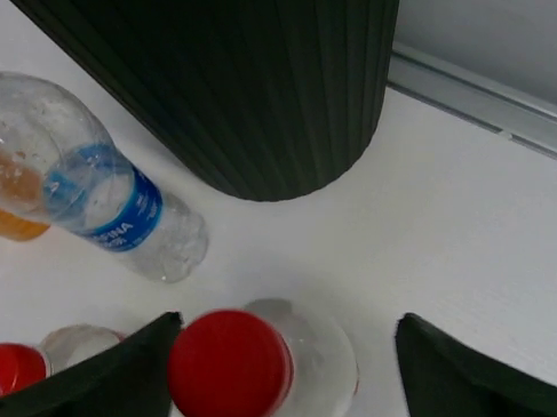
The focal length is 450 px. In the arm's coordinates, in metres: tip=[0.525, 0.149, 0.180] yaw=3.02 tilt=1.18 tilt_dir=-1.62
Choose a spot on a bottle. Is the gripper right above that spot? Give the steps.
Bottle: at (265, 373)
Where the gripper would land: (334, 369)
Error right in the picture ≈ 0.000 m
Error up in the picture ≈ -0.017 m
Picture right, in the arm's axes = (cos(yaw), sin(yaw)) = (cos(3.02), sin(3.02)) = (-0.993, 0.121)
Picture up, in the arm's axes = (-sin(yaw), cos(yaw)) = (-0.121, -0.993)
Move = error right × picture right + error up × picture up = 0.000 × (-0.993, 0.121) + (-0.017) × (-0.121, -0.993) = (0.002, 0.017) m
Target = tip + move = (0.525, 0.149) + (0.002, 0.017) = (0.527, 0.166) m
Length of the move = √(0.002² + 0.017²) = 0.017 m
Lined up (within 0.02 m)? 0.017 < 0.02, so yes
